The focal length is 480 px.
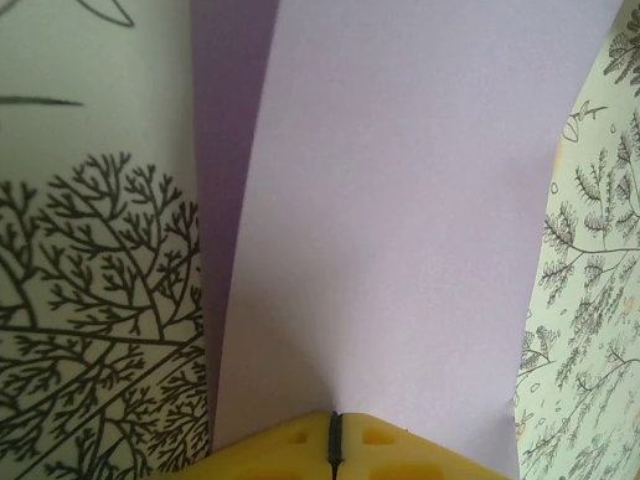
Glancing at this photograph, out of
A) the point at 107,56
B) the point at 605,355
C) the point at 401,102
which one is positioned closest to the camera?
the point at 107,56

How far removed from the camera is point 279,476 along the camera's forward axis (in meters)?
0.070

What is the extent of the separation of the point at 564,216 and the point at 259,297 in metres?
0.107

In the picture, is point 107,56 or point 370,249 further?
point 370,249

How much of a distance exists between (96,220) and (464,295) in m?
0.085

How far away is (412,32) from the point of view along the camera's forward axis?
0.081 m

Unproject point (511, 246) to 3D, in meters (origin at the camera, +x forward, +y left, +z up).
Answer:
(0.124, -0.049, -0.002)

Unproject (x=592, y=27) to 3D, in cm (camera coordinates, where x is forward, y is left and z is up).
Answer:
(12.4, -6.9, 5.4)

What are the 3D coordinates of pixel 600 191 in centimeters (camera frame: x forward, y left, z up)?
(15.7, -9.2, 1.6)

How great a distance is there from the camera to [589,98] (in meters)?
0.134

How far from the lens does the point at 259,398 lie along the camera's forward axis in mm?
79

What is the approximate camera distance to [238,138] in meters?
0.065

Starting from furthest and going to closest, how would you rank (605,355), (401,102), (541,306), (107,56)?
(605,355), (541,306), (401,102), (107,56)

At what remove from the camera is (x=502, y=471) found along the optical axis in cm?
16.0

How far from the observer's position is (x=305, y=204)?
7.5cm

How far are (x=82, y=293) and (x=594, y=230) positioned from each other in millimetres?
160

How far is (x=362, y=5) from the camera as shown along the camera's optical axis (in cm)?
7.3

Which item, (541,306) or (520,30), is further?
(541,306)

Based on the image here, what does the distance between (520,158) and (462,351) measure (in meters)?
0.049

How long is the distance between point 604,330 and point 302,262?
0.176m

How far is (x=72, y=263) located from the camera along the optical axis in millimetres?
55

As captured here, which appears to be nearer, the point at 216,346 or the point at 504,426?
the point at 216,346

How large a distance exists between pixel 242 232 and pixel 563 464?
21.1 centimetres
